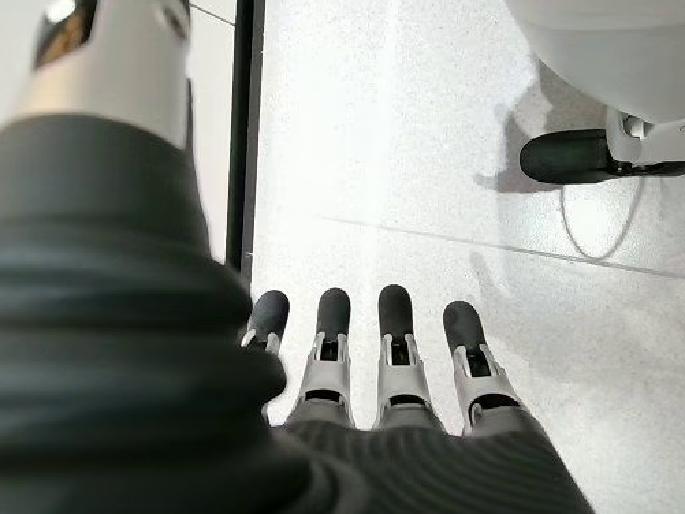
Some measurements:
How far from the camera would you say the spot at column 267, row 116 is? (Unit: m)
0.730 meters

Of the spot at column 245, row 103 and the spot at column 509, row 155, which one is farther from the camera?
the spot at column 245, row 103

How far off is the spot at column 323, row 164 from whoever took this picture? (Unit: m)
0.702 meters

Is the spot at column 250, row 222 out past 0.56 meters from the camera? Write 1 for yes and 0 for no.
1

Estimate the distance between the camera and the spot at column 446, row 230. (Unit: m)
0.636 meters

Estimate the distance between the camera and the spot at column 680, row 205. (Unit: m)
0.528 meters

